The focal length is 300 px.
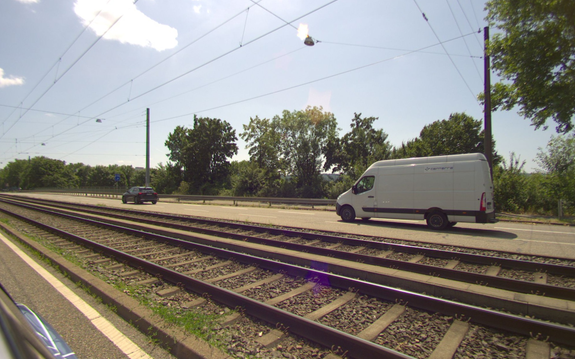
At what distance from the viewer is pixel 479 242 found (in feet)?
28.1

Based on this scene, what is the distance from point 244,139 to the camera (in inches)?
1502

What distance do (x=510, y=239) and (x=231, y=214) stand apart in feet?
43.7

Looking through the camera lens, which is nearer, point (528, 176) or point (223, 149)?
point (528, 176)

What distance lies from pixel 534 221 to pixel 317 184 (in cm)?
1860

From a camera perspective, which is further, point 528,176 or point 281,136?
point 281,136

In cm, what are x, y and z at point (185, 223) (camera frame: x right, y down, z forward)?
(-429, 180, 1254)

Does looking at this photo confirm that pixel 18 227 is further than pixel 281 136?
No

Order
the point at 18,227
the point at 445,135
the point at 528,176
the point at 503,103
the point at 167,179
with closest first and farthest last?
the point at 528,176
the point at 18,227
the point at 503,103
the point at 445,135
the point at 167,179

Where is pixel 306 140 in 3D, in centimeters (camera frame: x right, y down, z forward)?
(178, -369, 2909)

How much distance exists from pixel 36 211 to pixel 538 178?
25.0 meters

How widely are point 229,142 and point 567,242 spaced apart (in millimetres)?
33936

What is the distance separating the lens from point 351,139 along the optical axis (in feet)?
91.9

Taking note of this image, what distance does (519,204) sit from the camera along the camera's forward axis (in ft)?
31.4

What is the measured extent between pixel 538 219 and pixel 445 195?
2613mm

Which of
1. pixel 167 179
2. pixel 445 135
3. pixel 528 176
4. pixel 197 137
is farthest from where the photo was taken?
pixel 167 179

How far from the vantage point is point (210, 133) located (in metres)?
37.3

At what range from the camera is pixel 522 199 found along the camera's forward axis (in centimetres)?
953

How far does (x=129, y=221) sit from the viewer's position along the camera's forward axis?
13.0 metres

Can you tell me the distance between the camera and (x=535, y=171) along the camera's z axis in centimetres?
943

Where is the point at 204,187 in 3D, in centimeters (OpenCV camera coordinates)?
(-981, 95, 3550)

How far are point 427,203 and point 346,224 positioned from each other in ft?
10.8

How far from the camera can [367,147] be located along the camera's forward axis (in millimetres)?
29690
